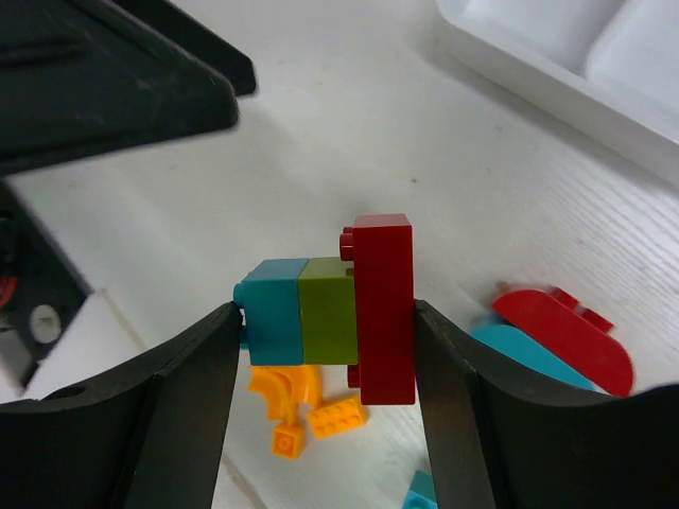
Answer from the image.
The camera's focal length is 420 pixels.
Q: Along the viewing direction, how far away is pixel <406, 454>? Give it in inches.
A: 9.0 inches
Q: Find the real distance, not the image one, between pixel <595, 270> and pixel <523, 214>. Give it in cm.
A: 4.2 centimetres
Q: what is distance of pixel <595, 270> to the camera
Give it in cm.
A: 19.5 centimetres
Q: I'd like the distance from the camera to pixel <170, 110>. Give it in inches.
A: 3.9 inches
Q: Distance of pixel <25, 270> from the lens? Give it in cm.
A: 32.8 centimetres
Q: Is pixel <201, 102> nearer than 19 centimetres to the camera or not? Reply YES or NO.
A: YES
